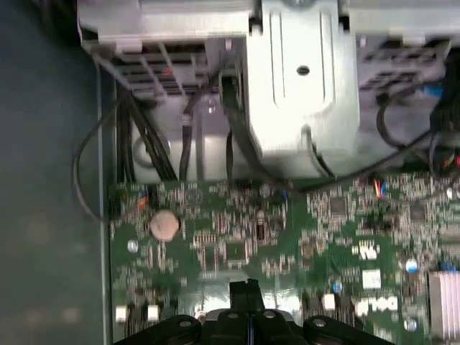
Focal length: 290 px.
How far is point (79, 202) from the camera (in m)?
0.166
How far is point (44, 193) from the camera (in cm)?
13.4
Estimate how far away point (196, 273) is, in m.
0.200
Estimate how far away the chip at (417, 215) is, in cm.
20.9
